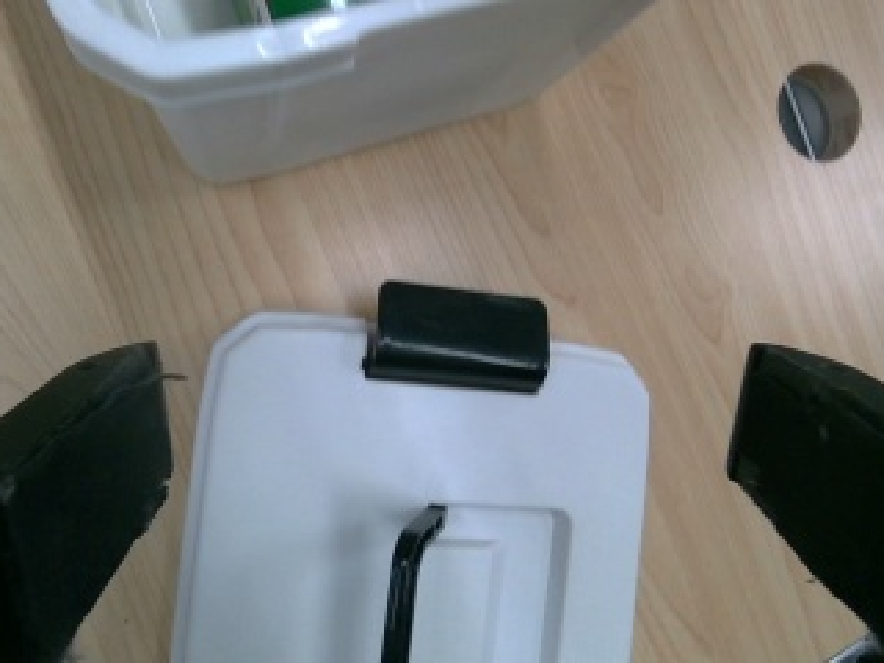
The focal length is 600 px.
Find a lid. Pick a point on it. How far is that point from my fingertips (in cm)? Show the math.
Where the fingertips would meet: at (446, 366), depth: about 11.2 cm
Lid: at (368, 484), depth: about 22.0 cm
Forward = object depth - fingertip depth = 22.0 - 11.2 = 10.8 cm
Right of the fingertips: about -2.0 cm
Down from the fingertips: about 5.0 cm
Distance = sqrt(forward^2 + right^2 + down^2) = sqrt(10.8^2 + (-2.0)^2 + 5.0^2) = 12.1 cm
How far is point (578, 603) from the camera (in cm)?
23.8
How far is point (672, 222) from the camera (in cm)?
27.9
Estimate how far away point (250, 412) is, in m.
0.211
